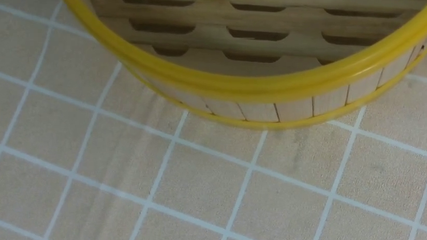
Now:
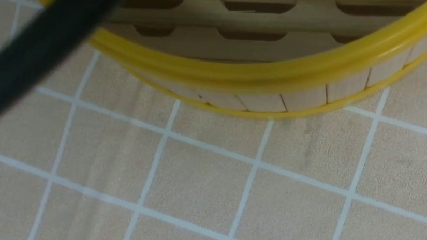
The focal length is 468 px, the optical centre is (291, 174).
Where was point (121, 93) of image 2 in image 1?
[137, 105]
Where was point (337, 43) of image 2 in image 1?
[322, 65]
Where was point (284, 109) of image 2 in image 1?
[277, 120]
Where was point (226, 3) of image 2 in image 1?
[231, 31]
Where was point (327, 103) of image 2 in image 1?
[313, 116]
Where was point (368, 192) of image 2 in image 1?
[346, 193]
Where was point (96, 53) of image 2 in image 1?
[116, 68]
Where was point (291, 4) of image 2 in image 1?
[285, 33]
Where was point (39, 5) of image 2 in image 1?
[70, 26]
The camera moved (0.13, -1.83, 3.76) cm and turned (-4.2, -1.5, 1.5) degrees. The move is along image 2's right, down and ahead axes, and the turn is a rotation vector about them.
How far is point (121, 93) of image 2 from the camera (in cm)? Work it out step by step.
Same point in image 1: (137, 105)
Lens distortion: small
Without the rotation = (137, 105) rotated by (4.2, 1.5, -1.5) degrees = (146, 74)
Shift in x = 146 − 121 = 25 px
Pixels from centre = 146 − 291 = -145 px
Depth = (focal length × move right − pixels from centre × move ahead) ÷ shift = (468 × 0.13 − (-145) × 3.76) ÷ 25 = (60.84 − (-545.2)) ÷ 25 = 606.04 ÷ 25 = 24.2 cm
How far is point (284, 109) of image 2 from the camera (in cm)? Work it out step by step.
Same point in image 1: (277, 120)
Lens distortion: small
Without the rotation = (277, 120) rotated by (4.2, 1.5, -1.5) degrees = (287, 85)
Shift in y = 85 − 109 = -24 px
Pixels from centre = 85 − 174 = -89 px
Depth = (focal length × move down − pixels from centre × move ahead) ÷ shift = (468 × (-1.83) − (-89) × 3.76) ÷ (-24) = (-856.44 − (-334.64)) ÷ (-24) = -521.8 ÷ (-24) = 21.7 cm
